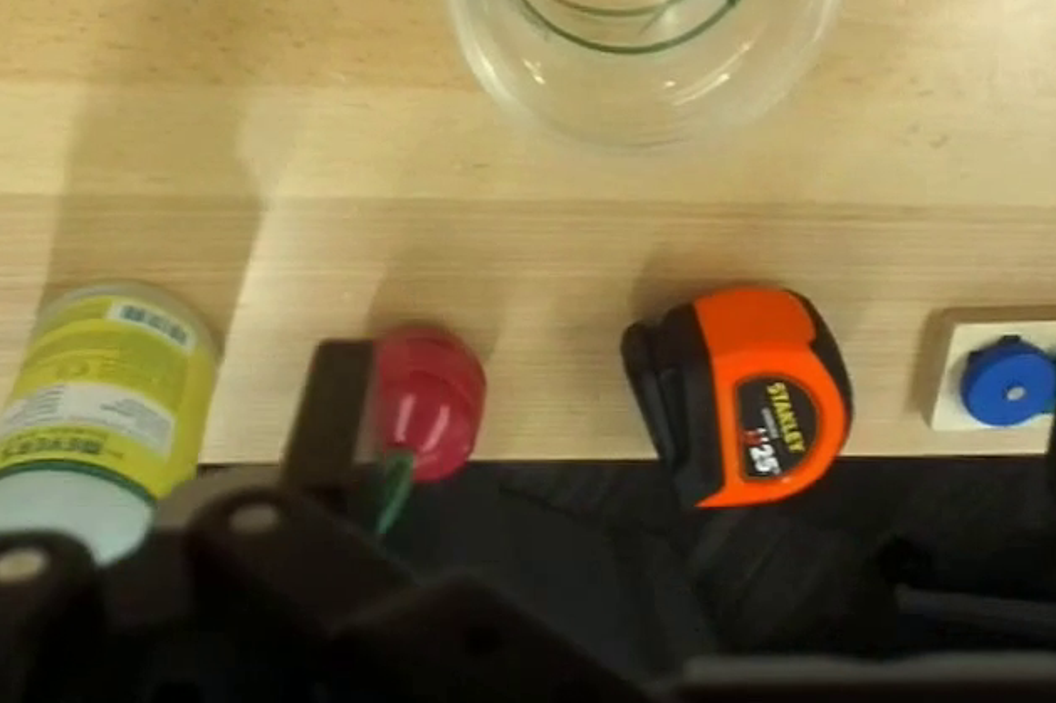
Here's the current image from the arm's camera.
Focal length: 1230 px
### For my lab report, what is the width of the orange-black tape measure, in centimetres? Leave out the unit.
7

### Compute the depth of the orange-black tape measure in camera coordinates. Report lengths in centimetres. Leave out the unit.
45

